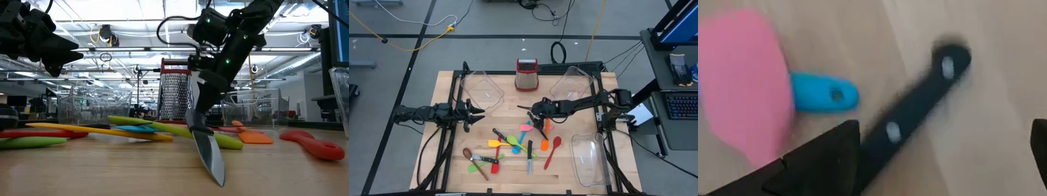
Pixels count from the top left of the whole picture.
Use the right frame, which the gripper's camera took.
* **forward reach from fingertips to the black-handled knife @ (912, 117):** 3 centimeters
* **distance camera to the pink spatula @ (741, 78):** 13 centimeters
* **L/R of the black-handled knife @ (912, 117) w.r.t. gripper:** Left
